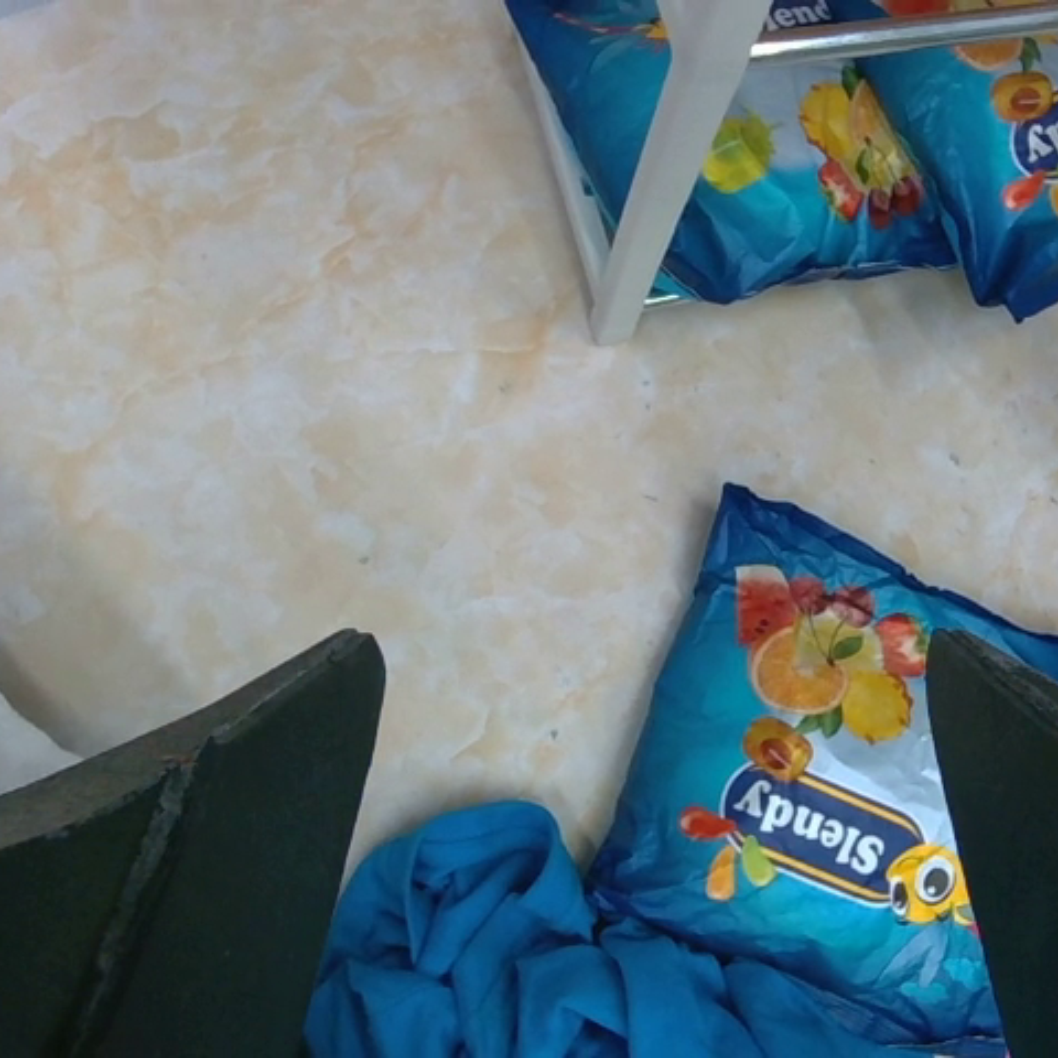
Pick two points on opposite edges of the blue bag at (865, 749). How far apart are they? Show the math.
True span ≈ 17.2 cm
Opposite edges: (788, 970), (923, 586)
Span in the image = sqrt((923 - 788)^2 + (970 - 586)^2) = 407 px
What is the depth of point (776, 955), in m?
0.371
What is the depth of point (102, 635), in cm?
38.0
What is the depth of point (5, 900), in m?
0.062
